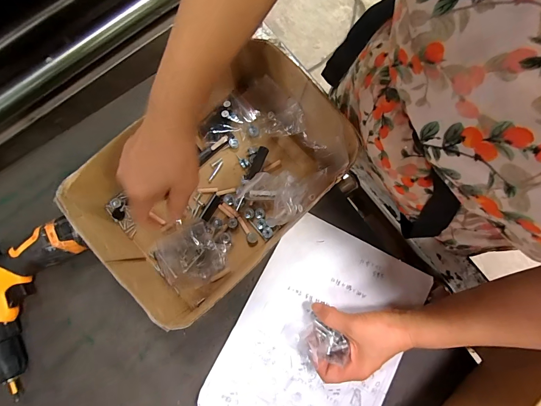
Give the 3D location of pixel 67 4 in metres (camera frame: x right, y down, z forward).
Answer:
(-0.356, -0.348, 0.528)

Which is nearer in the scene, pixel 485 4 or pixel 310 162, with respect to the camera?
pixel 485 4

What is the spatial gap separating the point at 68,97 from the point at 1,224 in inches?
9.75

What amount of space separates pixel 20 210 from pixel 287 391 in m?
0.439

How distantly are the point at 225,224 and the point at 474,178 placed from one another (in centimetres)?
30.3

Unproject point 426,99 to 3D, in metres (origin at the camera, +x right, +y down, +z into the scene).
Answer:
(0.113, -0.075, 0.218)

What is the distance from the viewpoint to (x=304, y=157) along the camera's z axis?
43.7 centimetres

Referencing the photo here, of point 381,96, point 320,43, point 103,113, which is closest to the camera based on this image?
point 381,96

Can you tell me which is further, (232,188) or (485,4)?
(232,188)

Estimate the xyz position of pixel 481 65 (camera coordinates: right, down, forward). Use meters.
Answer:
(0.120, -0.078, 0.171)

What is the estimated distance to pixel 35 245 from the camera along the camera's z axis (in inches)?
14.78

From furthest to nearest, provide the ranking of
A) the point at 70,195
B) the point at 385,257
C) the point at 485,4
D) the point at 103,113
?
the point at 103,113
the point at 385,257
the point at 70,195
the point at 485,4

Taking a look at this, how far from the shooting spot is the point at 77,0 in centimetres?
53.8

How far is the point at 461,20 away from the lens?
6.74 inches

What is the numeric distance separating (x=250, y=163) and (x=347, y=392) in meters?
0.332

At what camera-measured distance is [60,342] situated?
0.397 m

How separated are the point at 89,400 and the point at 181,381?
4.63 inches

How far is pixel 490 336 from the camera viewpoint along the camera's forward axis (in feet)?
1.021

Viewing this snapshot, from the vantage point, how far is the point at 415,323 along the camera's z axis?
1.111ft

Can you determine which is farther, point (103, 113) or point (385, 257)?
point (103, 113)

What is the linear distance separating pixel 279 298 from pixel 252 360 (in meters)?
0.087

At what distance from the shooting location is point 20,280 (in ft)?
1.271

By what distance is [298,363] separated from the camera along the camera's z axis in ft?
1.303
